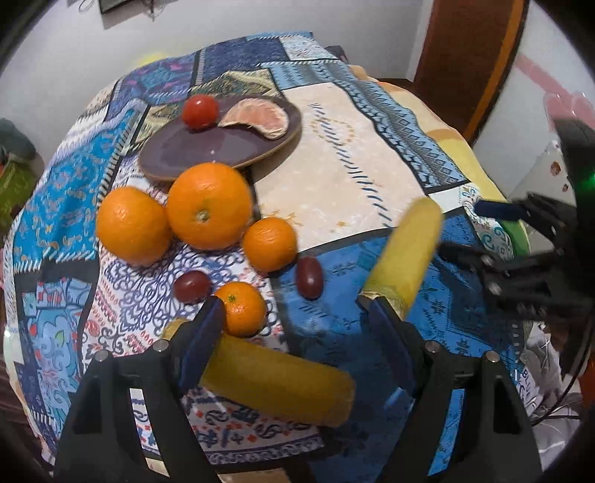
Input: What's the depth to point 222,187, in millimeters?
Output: Around 138 mm.
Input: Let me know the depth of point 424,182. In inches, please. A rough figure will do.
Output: Around 8 in.
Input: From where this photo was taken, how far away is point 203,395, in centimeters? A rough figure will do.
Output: Around 11 cm.
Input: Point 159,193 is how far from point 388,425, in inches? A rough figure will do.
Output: Around 10 in.
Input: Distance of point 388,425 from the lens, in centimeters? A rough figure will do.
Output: Around 9 cm.
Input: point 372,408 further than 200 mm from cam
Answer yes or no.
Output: No.
